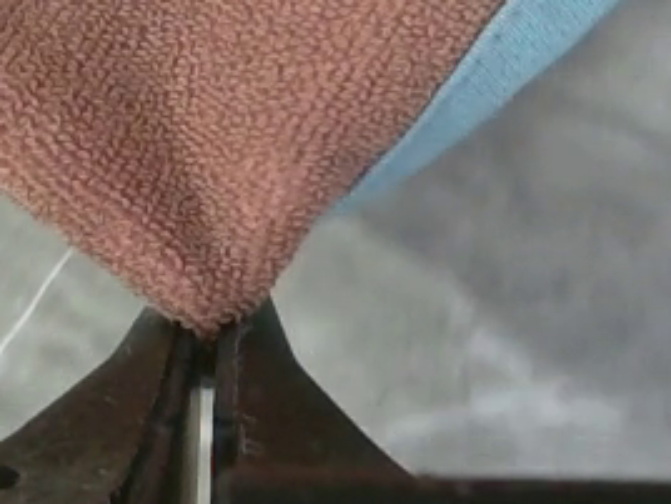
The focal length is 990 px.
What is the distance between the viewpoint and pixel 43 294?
0.683 ft

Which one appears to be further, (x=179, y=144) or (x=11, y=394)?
(x=11, y=394)

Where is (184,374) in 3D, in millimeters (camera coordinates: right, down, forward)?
(-16, 13, 103)

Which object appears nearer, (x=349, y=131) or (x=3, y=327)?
(x=349, y=131)

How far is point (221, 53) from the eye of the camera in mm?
135

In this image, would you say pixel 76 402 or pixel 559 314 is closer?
pixel 76 402

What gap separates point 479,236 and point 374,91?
0.05m

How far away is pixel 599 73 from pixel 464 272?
45 mm

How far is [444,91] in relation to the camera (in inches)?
5.45

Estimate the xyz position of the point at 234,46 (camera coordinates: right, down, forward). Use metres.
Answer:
(-0.014, -0.029, 0.135)

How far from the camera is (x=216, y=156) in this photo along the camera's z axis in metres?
0.13

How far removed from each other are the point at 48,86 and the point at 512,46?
6.5cm

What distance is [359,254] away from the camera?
0.18m

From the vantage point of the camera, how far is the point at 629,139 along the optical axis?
160 millimetres

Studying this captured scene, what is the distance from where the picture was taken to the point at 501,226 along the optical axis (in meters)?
0.17

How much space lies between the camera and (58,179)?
13.0cm

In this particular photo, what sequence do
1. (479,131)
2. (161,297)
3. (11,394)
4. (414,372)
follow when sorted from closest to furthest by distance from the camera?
(161,297) < (479,131) < (414,372) < (11,394)

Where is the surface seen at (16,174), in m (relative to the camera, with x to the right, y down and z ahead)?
(-0.044, -0.011, 0.131)

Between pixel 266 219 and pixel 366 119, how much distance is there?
0.02m

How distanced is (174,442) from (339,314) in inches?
4.26

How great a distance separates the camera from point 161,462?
8.1cm

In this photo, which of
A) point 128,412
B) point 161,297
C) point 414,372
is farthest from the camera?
point 414,372

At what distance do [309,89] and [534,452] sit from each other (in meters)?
0.10
